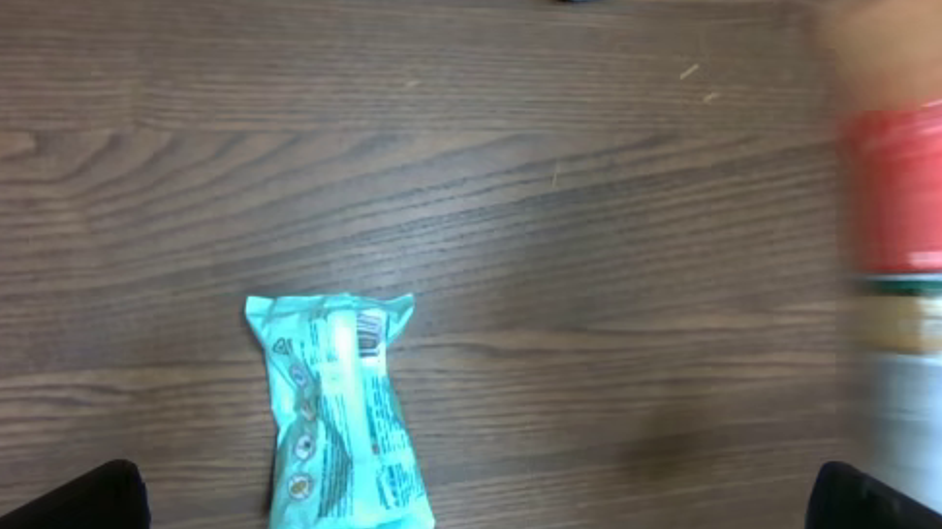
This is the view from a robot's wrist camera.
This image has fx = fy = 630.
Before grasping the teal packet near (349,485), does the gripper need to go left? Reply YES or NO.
YES
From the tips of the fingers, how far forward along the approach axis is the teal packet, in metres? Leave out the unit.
0.158
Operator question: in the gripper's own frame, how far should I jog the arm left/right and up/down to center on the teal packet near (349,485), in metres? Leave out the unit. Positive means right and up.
(-0.056, -0.154)
